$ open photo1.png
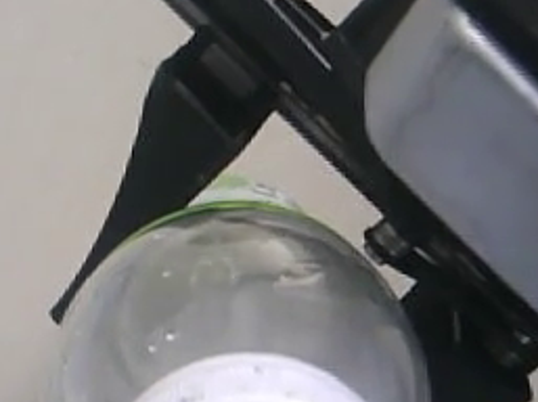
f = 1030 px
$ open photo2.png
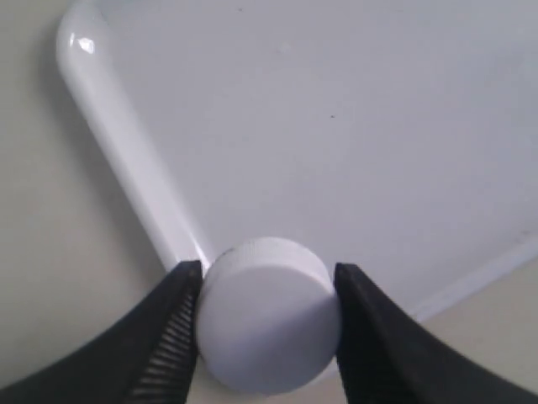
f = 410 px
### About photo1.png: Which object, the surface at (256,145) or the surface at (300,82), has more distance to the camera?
The surface at (256,145) sits farther back.

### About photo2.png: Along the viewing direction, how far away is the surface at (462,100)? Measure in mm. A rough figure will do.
It's roughly 186 millimetres from the lens.

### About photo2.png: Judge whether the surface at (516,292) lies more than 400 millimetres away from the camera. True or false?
false

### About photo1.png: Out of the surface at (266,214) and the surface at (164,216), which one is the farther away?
That would be the surface at (164,216).

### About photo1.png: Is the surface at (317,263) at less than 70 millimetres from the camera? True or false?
false

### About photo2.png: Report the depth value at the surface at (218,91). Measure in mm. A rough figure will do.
Roughly 194 millimetres.

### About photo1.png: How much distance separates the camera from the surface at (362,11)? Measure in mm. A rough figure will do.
192 millimetres, roughly.

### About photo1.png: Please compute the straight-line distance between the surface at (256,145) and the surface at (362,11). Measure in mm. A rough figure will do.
Close to 151 millimetres.

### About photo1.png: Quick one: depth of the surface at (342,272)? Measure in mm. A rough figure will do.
155 millimetres.

